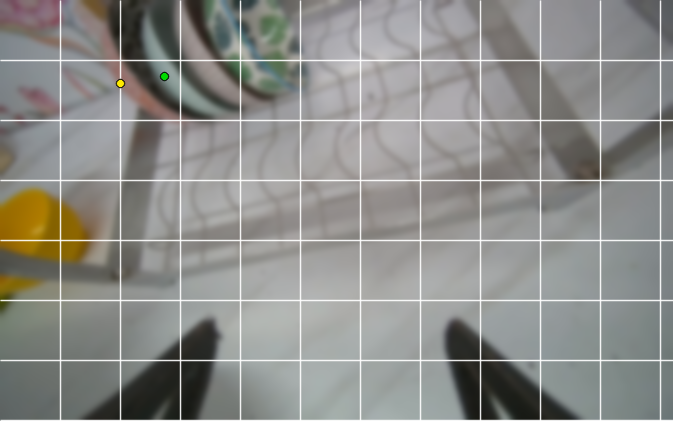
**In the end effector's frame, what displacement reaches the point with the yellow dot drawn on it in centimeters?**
18.7 cm left, 8.0 cm up and 17.8 cm forward from the fingertips.

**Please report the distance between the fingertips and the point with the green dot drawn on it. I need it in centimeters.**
24.3 cm, roughly.

